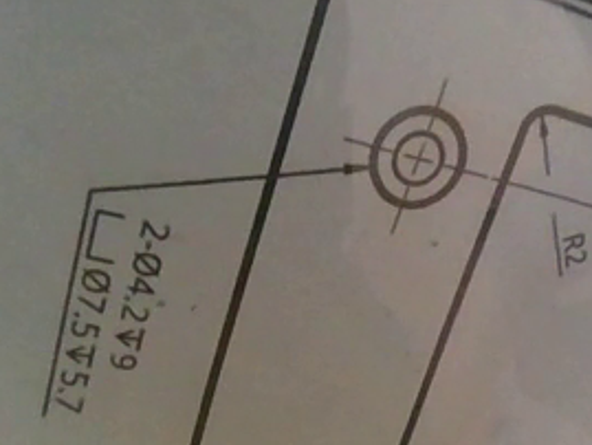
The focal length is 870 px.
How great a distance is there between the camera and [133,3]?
6.5cm

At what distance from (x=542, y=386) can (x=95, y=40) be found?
0.168ft

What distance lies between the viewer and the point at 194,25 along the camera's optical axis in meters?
0.066

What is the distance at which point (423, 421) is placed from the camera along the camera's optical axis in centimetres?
8.1

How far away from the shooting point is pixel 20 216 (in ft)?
0.222

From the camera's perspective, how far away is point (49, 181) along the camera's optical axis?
67 millimetres

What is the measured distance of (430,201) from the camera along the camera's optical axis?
0.075 metres

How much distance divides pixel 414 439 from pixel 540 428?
0.013 meters

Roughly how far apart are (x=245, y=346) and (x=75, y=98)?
25 mm

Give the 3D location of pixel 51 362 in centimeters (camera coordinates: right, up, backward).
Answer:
(-2.0, -1.2, -7.2)

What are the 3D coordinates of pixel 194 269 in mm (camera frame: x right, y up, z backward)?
(-8, -4, -72)

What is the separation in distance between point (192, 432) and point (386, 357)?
0.019m

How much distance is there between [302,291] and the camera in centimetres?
7.5

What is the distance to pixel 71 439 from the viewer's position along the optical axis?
0.074 meters

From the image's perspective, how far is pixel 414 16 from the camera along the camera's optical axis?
7.0 cm

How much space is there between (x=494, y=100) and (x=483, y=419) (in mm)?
31

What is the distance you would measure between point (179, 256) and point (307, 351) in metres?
0.014

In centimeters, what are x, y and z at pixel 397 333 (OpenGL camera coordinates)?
(0.9, -1.0, -7.8)
